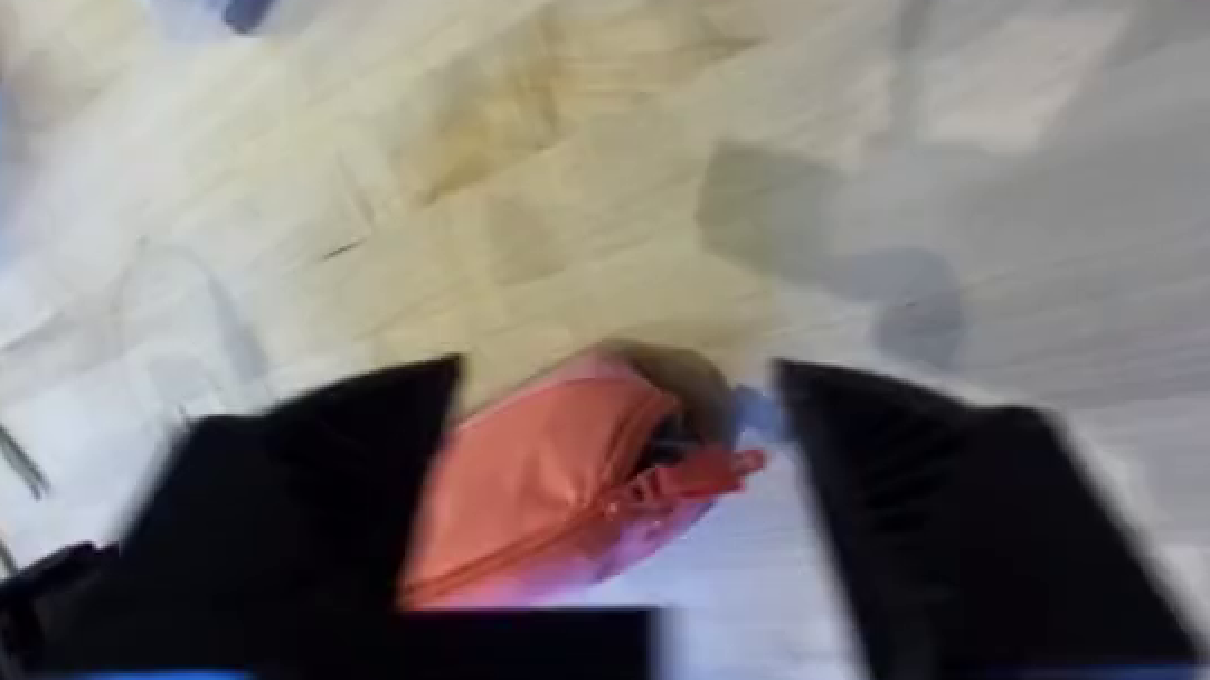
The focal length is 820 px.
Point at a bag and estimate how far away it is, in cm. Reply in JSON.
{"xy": [580, 473], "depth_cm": 25.9}
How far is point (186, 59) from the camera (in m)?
0.414
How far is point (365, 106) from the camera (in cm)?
35.8
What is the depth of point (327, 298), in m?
0.417
